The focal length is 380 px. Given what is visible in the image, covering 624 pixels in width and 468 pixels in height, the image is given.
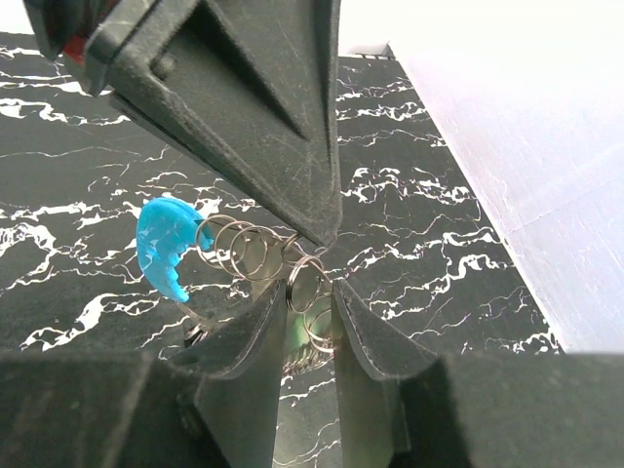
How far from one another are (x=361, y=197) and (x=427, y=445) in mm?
457

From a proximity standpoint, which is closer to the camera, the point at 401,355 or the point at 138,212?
the point at 401,355

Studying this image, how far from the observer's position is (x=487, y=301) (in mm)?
497

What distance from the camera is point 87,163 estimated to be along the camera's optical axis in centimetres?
36.6

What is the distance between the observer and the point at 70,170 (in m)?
0.357

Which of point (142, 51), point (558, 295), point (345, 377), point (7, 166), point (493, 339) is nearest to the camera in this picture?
point (142, 51)

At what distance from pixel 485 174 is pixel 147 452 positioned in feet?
2.032

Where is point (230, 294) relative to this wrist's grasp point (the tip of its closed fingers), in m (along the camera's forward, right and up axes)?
(0.216, -0.077, -0.035)

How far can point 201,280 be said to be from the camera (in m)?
0.360

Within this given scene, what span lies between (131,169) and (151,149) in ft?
0.108

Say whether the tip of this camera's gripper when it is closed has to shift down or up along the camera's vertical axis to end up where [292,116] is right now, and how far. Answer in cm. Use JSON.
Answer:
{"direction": "up", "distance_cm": 5.3}

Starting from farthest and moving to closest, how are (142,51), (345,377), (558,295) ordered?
(558,295) > (345,377) > (142,51)

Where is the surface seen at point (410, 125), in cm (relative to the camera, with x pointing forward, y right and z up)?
(60.0, 15.5, 17.7)

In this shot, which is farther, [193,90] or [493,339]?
[493,339]

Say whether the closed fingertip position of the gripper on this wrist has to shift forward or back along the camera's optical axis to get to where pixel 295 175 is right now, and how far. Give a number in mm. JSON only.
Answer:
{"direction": "back", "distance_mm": 35}

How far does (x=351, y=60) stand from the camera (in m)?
0.615

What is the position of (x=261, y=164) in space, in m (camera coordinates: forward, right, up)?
(0.106, -0.014, 0.020)

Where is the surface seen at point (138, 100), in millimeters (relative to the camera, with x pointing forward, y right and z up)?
(82, -38, 30)

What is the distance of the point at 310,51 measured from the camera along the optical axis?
0.105m

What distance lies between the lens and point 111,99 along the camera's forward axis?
4.03 inches

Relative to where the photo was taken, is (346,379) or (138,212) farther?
(138,212)

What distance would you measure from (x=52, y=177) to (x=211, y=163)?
325mm

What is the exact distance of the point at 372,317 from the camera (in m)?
0.102

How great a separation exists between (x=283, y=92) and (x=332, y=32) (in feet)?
0.074

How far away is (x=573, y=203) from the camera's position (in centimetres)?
48.0

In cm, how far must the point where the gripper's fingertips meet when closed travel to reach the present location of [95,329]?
24.2

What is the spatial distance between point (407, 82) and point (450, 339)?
1.432 feet
